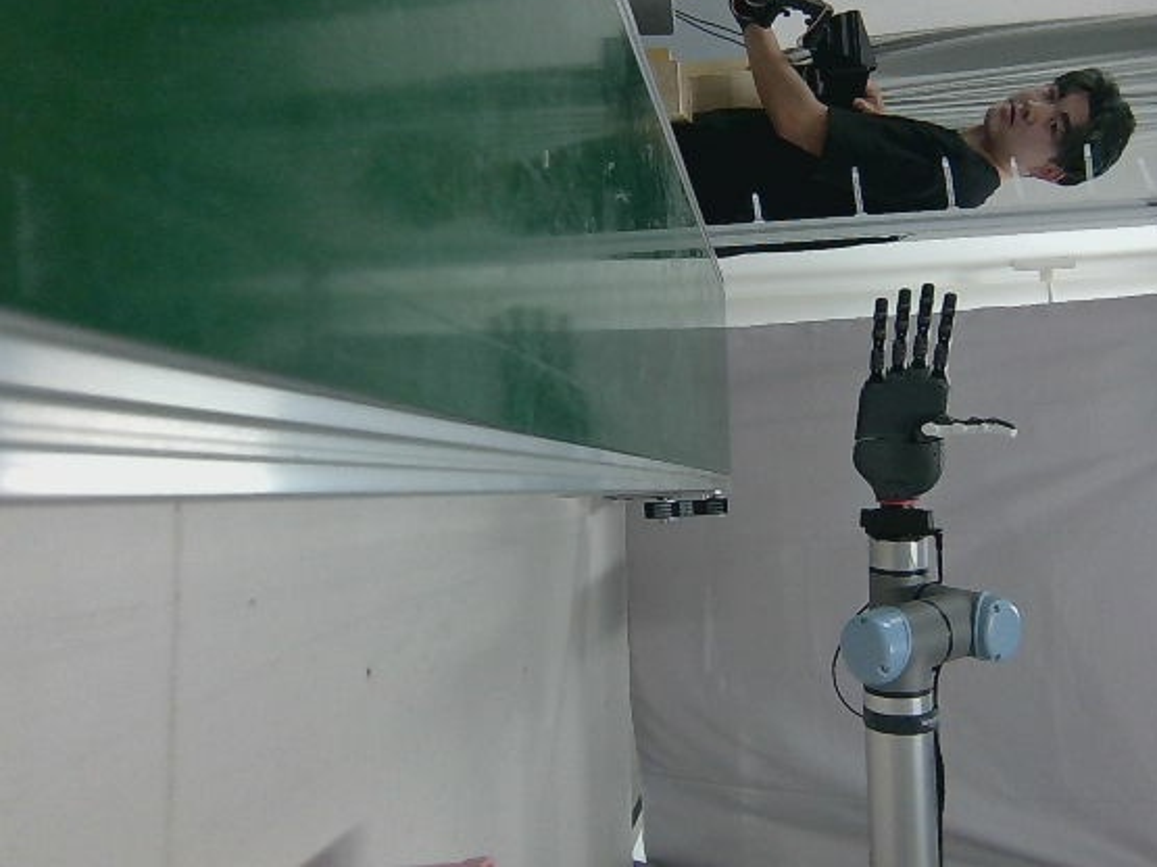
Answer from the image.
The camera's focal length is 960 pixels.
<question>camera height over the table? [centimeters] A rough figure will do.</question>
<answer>9 cm</answer>
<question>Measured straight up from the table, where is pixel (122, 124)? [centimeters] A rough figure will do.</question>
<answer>0 cm</answer>
